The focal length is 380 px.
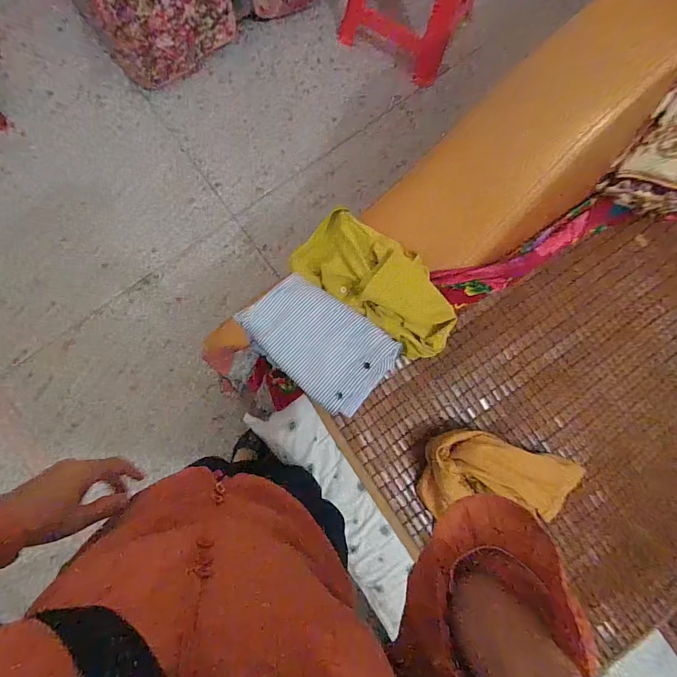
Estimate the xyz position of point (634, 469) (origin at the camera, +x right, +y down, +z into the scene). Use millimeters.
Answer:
(620, 278, 827)

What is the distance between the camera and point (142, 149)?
125.3 centimetres

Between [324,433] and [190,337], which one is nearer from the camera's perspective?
[324,433]

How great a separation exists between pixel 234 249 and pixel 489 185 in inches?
30.91

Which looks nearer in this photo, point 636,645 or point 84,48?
point 636,645

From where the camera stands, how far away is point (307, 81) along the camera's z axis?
132.3cm

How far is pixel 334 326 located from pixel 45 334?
1.006 meters

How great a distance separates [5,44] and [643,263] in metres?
1.879

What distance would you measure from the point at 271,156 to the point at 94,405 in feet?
3.201

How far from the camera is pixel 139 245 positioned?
119.7 cm

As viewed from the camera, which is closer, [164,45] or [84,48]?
[164,45]

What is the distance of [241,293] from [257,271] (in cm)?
8.7

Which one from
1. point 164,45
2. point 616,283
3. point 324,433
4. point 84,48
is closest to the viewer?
point 324,433

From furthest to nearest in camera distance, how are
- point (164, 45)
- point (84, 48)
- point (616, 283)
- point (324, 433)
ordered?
point (84, 48) > point (164, 45) > point (616, 283) > point (324, 433)

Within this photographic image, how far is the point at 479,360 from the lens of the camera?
80.9 cm

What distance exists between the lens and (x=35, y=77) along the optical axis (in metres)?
1.185

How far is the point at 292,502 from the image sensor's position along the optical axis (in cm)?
42.4

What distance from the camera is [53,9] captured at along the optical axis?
119.9 cm

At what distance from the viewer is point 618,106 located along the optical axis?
0.615 metres

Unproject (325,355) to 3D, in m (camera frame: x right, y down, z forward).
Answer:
(-0.027, 0.033, 0.720)

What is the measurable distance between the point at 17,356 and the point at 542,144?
146.1 cm

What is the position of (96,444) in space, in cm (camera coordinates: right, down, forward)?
(-74.1, 32.5, 112.4)

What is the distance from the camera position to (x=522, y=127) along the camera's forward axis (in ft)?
2.318
